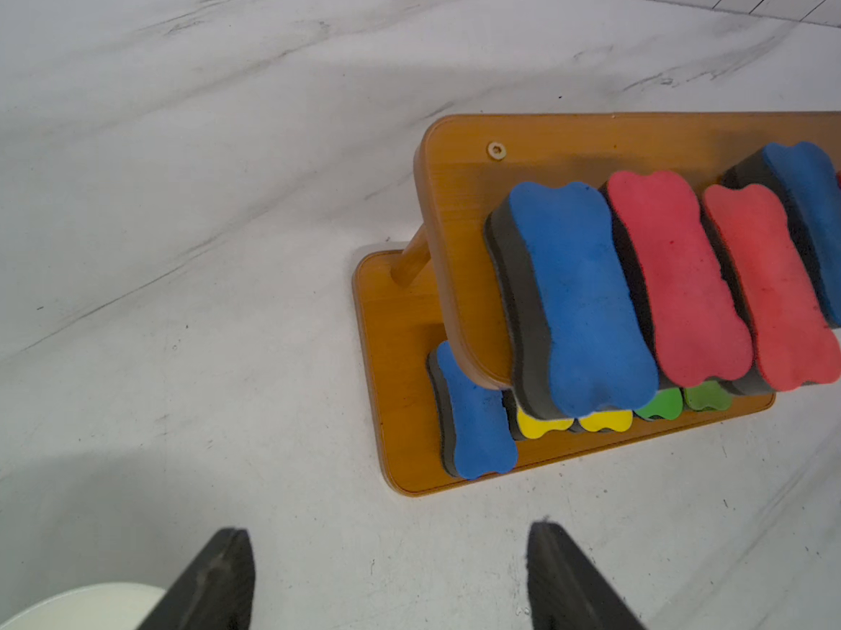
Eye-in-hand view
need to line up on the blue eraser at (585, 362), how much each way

Right by 60 mm / up by 2 mm

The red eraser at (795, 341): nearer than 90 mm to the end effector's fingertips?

No

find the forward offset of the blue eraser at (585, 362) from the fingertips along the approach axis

52 mm

